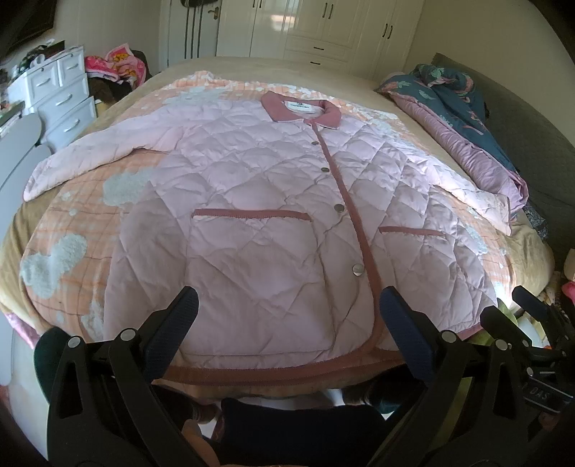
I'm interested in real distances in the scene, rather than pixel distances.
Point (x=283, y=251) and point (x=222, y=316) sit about nine centimetres from each other.
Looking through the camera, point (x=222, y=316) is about nineteen centimetres away.
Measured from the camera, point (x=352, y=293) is twenty-three centimetres away.
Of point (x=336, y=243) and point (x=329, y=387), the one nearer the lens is point (x=329, y=387).
